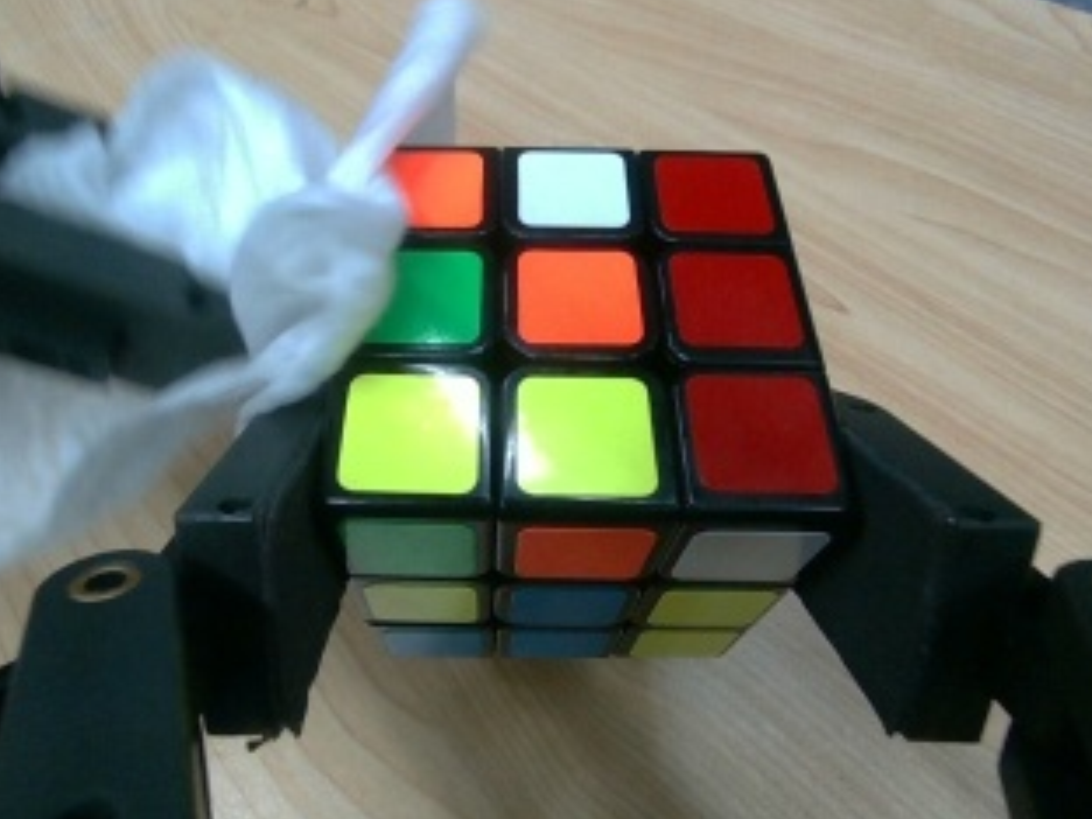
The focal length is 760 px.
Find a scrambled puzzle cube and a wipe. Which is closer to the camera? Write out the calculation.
Scrambled puzzle cube: at (586, 467), depth ≈ 7.0 cm
Wipe: at (215, 176), depth ≈ 9.1 cm
Depths: 7.0 < 9.1
Closer: scrambled puzzle cube
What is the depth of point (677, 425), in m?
0.073
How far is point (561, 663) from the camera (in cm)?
15.8
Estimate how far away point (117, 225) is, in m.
0.091
